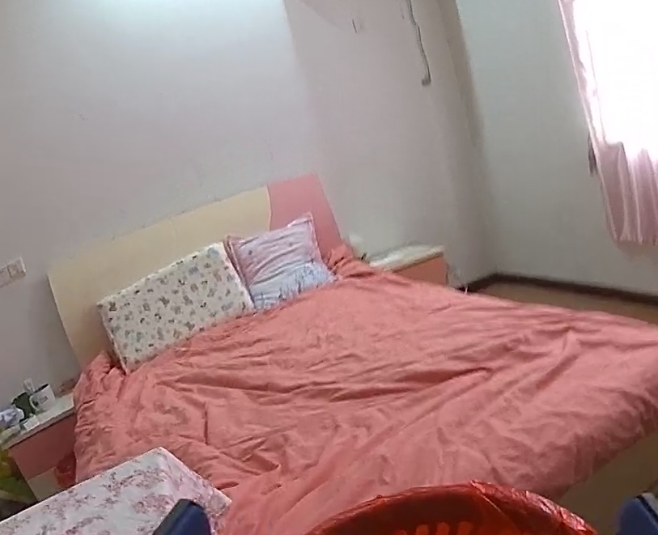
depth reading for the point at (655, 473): 1.0 metres
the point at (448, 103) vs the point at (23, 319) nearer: the point at (23, 319)
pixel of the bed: (388, 375)
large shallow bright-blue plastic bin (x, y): not in the image
